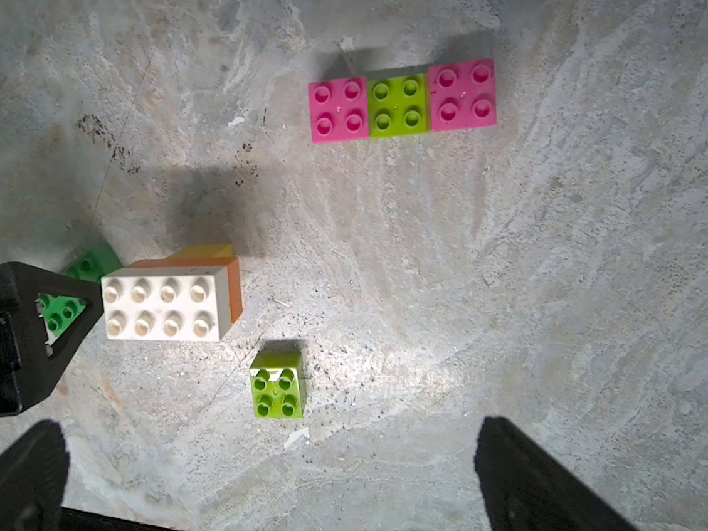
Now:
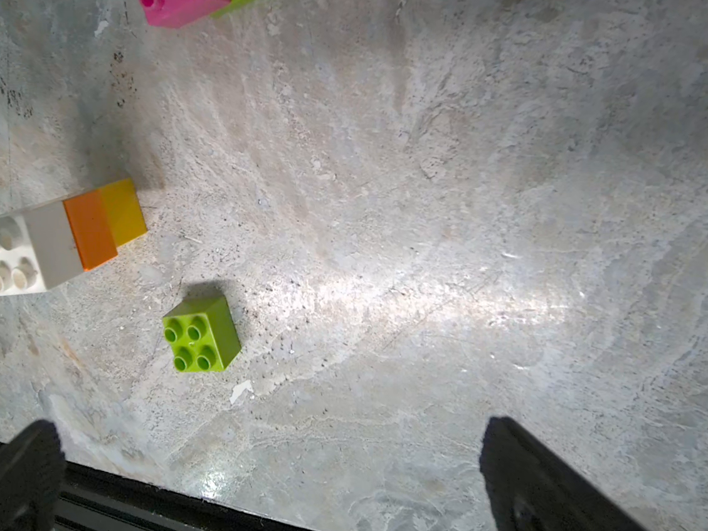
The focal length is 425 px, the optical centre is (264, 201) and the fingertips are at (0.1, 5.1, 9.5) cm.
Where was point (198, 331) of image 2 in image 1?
[289, 382]
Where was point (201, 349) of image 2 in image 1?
[284, 398]
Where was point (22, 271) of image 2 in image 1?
[205, 323]
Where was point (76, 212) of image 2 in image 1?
[230, 273]
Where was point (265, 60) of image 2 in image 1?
[379, 180]
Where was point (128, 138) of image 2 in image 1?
[239, 212]
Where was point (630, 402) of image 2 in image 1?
[597, 450]
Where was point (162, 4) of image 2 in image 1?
[330, 133]
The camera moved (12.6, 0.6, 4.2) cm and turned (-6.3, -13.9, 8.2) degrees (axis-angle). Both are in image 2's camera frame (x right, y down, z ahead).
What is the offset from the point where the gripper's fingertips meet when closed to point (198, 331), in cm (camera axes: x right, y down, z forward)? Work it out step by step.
Match in image 1: (289, 382)
Lens distortion: small
Corrected for the turn = (289, 382) rotated by (6.3, 13.9, -8.2) degrees = (416, 324)
Disparity in x = 416 - 198 = 218 px
Pixels from centre = 416 - 264 = 152 px
Depth = (focal length * move right - pixels from centre * move ahead) / disparity = (425 * 12.6 - 152 * 4.2) / 218 = (5355 - 638.4) / 218 = 4716.6 / 218 = 21.6 cm
Right of the camera ~ -3.4 cm
Down from the camera ~ 6.2 cm
From the fingertips = (right, down, depth) - fingertips = (-3.4, 6.2, 21.6) - (0.1, 5.1, 9.5) = (-3.5, 1.1, 12.1) cm
Is that point where the fingertips would close? no
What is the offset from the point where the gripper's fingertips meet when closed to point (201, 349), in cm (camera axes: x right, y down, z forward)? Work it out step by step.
Match in image 1: (284, 398)
Lens distortion: small
Corrected for the turn = (284, 398) rotated by (6.3, 13.9, -8.2) degrees = (412, 340)
Disparity in x = 412 - 201 = 211 px
Pixels from centre = 412 - 264 = 148 px
Depth = (focal length * move right - pixels from centre * move ahead) / disparity = (425 * 12.6 - 148 * 4.2) / 211 = (5355 - 621.6) / 211 = 4733.4 / 211 = 22.4 cm
Right of the camera ~ -3.3 cm
Down from the camera ~ 7.3 cm
From the fingertips = (right, down, depth) - fingertips = (-3.3, 7.3, 22.4) - (0.1, 5.1, 9.5) = (-3.4, 2.2, 12.9) cm
Is that point where the fingertips would close? no
